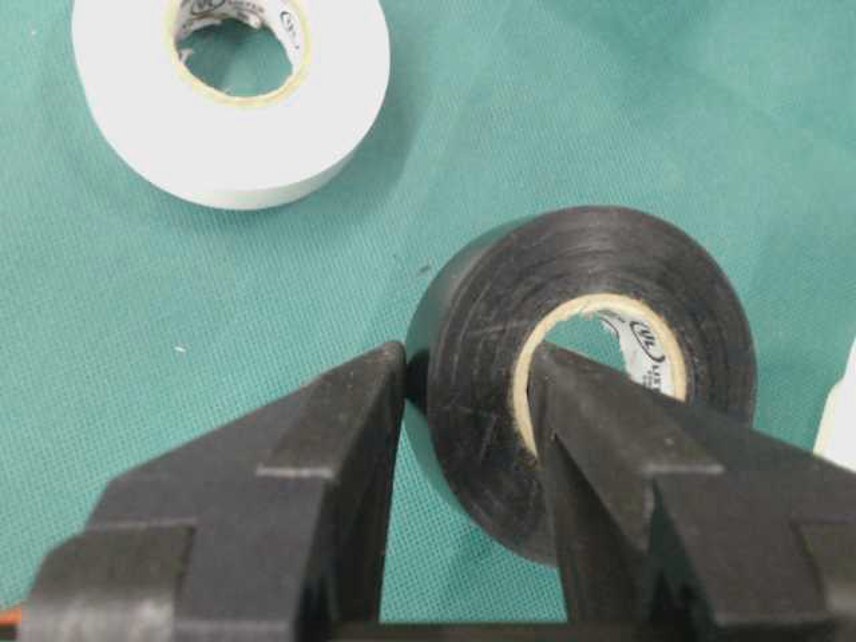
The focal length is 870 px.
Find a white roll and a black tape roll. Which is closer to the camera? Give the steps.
White roll: at (216, 147), depth ≈ 20.5 cm
Black tape roll: at (619, 264), depth ≈ 15.3 cm
Depths: 15.3 < 20.5
Closer: black tape roll
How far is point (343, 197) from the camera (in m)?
0.233
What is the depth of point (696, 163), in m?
0.266
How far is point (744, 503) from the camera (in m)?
0.080
